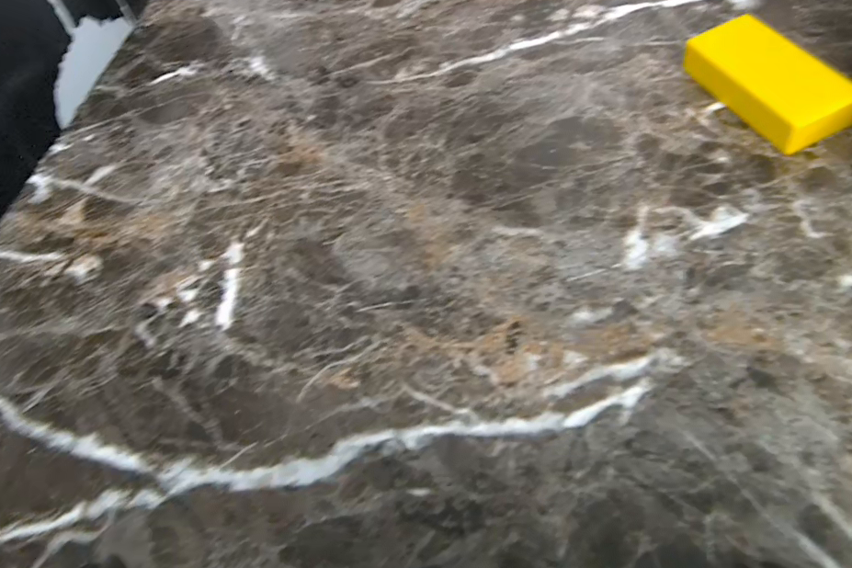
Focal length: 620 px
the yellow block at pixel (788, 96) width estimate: 35mm
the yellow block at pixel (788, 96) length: 62mm
